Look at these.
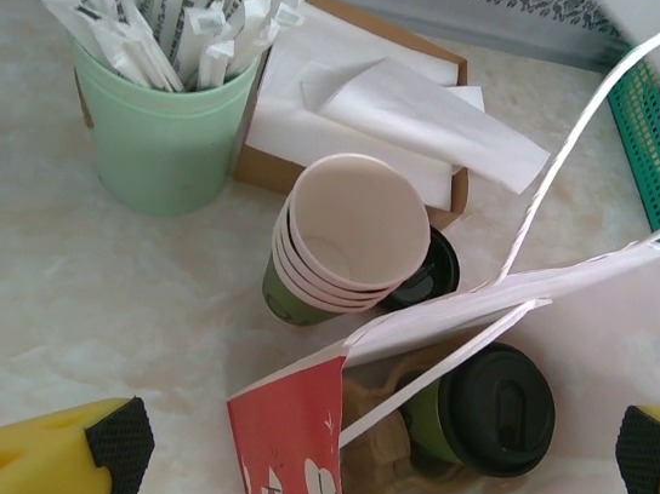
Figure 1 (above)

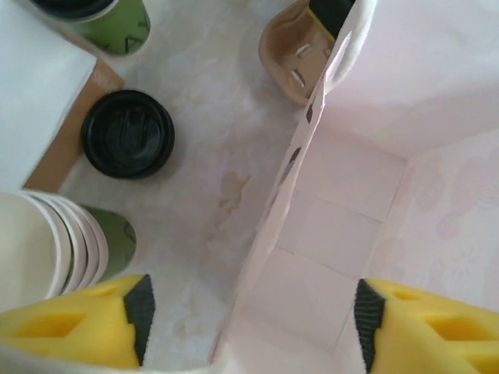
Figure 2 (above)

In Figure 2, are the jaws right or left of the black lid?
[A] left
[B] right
[B]

